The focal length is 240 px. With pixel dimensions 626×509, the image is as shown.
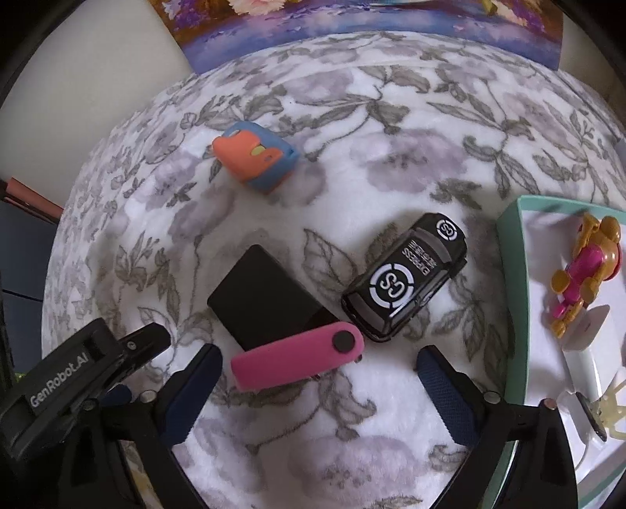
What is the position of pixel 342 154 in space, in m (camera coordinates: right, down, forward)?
(0.017, -0.081, 0.145)

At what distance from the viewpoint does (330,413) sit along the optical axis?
115 millimetres

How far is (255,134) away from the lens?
148 mm

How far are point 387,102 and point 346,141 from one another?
55mm

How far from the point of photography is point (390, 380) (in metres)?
0.111

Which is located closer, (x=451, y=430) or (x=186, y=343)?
(x=451, y=430)

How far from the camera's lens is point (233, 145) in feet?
0.489

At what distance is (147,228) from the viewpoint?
187mm

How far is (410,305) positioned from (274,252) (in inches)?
3.35

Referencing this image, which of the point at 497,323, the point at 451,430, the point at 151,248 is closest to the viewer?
the point at 451,430

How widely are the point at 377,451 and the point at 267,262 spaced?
0.117 m

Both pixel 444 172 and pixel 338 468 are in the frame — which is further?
pixel 444 172

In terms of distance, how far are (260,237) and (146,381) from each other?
6.17 inches

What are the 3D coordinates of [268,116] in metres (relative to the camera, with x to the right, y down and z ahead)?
(-0.042, -0.138, 0.172)

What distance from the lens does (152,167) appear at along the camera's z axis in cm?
21.3

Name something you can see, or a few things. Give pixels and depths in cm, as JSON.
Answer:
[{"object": "black round stud", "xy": [344, 341], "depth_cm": 8.2}, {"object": "small orange-and-blue rounded block toy", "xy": [256, 160], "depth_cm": 13.9}, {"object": "flat black rectangular box", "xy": [266, 294], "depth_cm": 10.4}, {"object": "shallow teal-rimmed white tray", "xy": [513, 297], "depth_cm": 9.1}]

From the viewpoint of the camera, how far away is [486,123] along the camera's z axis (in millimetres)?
123

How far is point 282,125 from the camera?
16.5cm
